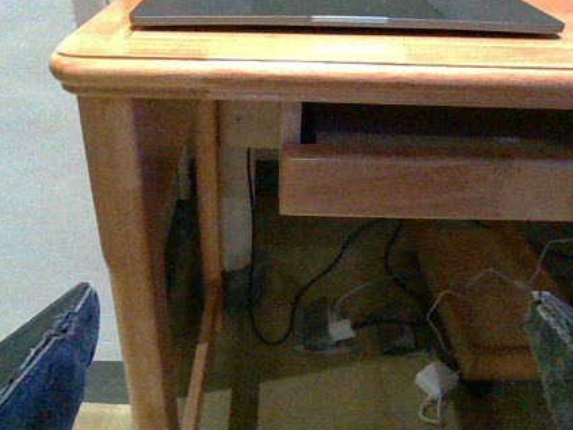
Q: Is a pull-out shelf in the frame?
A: Yes.
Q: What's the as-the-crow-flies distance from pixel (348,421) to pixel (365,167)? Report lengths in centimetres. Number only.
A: 71.9
